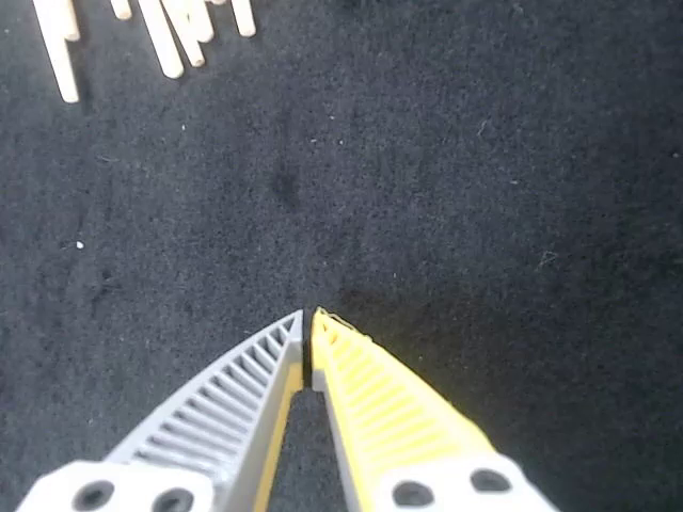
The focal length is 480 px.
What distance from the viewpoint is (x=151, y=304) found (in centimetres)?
15.9

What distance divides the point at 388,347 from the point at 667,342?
0.08 m

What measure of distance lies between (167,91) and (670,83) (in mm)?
155

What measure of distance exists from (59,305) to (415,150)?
0.13 m

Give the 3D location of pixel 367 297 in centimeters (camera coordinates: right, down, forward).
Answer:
(1.2, 1.5, 15.0)

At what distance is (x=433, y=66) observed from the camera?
0.495 feet

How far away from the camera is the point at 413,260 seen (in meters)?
0.15

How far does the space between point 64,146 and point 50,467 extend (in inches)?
4.21

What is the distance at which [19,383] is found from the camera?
0.16 meters

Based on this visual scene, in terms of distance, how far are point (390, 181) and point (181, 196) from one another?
2.67 inches

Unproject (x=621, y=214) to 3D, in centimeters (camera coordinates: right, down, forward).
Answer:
(8.4, -1.0, 14.1)

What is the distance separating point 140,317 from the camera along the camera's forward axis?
0.521 ft

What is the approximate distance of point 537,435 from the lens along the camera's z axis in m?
0.14

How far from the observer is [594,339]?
14.0 cm

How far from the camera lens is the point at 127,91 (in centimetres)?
16.4

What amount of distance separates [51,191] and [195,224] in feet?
0.17

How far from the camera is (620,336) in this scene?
140 mm

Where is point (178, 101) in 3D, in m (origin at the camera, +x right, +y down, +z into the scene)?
(-0.050, -0.049, 0.162)
